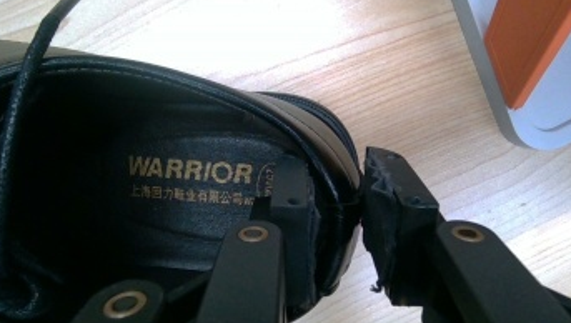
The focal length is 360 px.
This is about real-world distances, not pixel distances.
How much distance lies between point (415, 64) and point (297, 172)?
11.7 cm

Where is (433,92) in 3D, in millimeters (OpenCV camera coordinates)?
(76, -35, 184)

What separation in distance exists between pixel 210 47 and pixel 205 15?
0.048ft

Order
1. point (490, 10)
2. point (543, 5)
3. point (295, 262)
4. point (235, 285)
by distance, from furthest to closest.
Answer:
1. point (490, 10)
2. point (543, 5)
3. point (295, 262)
4. point (235, 285)

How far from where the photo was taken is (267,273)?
63mm

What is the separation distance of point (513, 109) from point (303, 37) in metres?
0.108

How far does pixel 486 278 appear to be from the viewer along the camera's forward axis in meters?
0.060

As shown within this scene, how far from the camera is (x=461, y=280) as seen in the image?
0.061 meters

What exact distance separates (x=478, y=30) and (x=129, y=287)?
0.591 feet

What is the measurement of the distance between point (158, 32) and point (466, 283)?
0.561ft

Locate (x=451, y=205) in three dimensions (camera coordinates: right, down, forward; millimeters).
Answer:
(92, 24, 194)

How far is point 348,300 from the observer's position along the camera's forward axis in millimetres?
203

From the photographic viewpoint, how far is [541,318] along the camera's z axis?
51 millimetres

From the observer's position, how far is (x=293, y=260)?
0.083 metres

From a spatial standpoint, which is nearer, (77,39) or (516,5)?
(516,5)

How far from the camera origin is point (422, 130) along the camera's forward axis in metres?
0.187

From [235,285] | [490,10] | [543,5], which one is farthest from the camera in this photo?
[490,10]

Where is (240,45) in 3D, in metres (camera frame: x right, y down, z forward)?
(-0.022, -0.056, 0.179)

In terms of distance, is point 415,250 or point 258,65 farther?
point 258,65

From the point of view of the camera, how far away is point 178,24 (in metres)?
0.177

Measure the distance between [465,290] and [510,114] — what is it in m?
0.147

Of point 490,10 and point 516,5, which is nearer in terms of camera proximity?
point 516,5

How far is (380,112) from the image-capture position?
185mm
